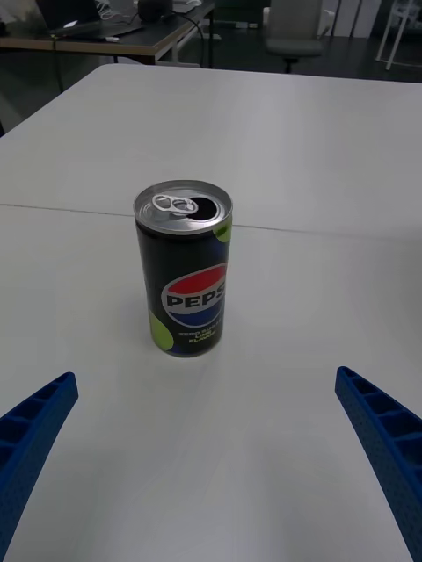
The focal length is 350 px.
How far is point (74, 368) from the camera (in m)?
0.23
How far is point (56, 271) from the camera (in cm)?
29.3
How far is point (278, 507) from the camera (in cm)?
17.4
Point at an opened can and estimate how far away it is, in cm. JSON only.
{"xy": [184, 268], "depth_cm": 17.9}
